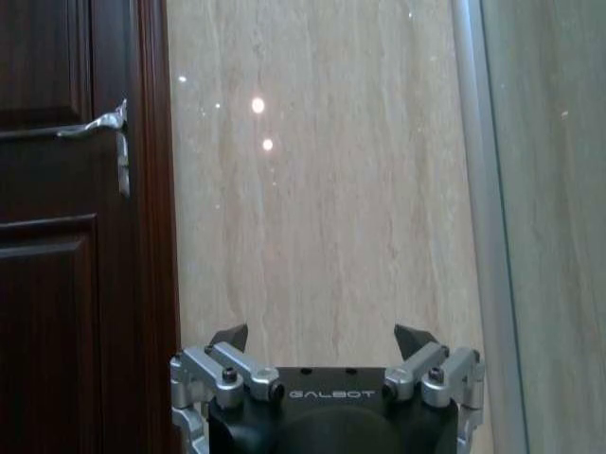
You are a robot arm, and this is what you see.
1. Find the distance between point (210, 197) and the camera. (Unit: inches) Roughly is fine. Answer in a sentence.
Point (210, 197) sits 20 inches from the camera.
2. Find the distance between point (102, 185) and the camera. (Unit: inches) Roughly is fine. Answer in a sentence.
Point (102, 185) sits 24 inches from the camera.
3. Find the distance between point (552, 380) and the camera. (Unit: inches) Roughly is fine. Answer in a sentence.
Point (552, 380) sits 20 inches from the camera.
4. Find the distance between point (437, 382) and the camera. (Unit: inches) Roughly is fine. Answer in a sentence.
Point (437, 382) sits 5 inches from the camera.
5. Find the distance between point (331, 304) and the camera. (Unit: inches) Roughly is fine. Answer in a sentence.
Point (331, 304) sits 20 inches from the camera.
